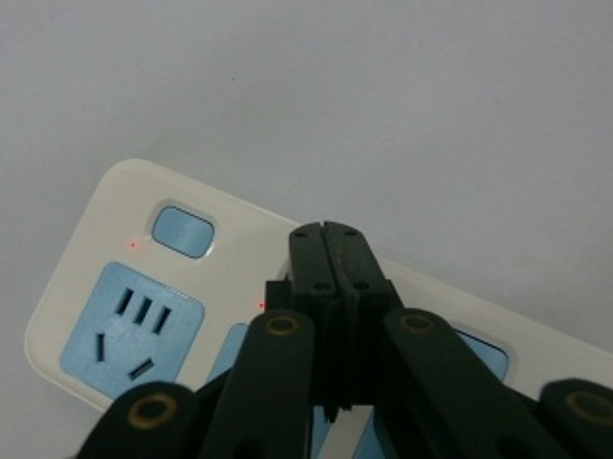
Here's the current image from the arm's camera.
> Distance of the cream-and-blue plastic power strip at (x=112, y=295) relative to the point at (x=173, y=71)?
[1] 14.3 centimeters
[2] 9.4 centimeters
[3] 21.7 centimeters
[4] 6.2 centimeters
2
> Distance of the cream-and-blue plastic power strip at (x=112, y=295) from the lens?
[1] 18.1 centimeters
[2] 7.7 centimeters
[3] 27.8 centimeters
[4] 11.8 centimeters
4
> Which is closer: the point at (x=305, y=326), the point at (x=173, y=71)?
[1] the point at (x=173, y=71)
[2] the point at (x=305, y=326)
2
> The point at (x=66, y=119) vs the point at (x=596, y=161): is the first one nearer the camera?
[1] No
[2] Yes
1
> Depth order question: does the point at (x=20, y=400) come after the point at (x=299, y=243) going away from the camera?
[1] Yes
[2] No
1
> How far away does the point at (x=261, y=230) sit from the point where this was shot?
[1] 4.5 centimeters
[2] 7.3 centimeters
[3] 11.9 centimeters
3
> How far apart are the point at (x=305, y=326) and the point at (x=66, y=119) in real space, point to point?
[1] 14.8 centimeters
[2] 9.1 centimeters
1
